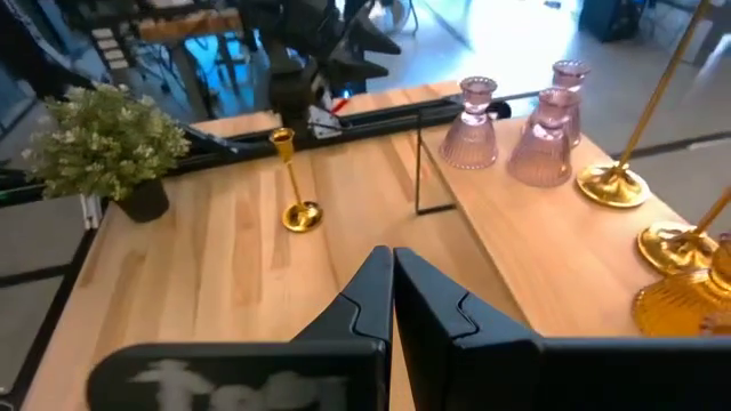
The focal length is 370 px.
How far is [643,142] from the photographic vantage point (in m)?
2.029

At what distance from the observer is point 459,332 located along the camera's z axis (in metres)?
0.061

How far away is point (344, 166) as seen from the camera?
2.292ft

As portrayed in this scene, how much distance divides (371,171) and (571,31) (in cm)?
342.7

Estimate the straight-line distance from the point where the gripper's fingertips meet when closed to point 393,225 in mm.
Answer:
473

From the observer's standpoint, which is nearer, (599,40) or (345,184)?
(345,184)

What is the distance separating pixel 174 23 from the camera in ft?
4.858

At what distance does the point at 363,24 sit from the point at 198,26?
1286 millimetres

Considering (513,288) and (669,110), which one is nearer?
(513,288)

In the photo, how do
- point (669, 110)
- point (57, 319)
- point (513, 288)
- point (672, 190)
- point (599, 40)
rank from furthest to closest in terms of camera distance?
1. point (599, 40)
2. point (669, 110)
3. point (672, 190)
4. point (57, 319)
5. point (513, 288)

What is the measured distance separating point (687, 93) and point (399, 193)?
2750mm

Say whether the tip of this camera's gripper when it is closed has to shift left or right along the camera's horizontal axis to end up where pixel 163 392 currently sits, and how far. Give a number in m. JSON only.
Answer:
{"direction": "left", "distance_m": 0.029}

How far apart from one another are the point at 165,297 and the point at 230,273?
9.1 centimetres

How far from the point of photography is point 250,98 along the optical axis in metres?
2.497

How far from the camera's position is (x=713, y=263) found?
24.9 centimetres

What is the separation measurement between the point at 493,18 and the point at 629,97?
171.3 centimetres

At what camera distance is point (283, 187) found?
2.185 feet

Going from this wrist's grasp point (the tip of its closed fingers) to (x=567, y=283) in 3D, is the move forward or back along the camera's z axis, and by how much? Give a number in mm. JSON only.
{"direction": "forward", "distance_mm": 205}

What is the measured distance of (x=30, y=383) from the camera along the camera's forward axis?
1.426 ft

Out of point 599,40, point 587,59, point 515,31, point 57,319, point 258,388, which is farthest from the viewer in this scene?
point 515,31

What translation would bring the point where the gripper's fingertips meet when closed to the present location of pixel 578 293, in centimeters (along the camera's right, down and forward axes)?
(16.8, 5.7, 19.7)

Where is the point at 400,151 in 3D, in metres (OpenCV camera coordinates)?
(0.070, -0.101, 0.722)

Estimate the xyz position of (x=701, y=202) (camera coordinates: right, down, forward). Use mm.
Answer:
(1541, -2, 1675)

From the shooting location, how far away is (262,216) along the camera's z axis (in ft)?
2.025

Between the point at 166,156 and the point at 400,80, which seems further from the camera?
the point at 400,80

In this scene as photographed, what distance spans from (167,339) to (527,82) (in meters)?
2.773

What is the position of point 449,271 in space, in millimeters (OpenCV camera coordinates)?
(117, 93, 510)
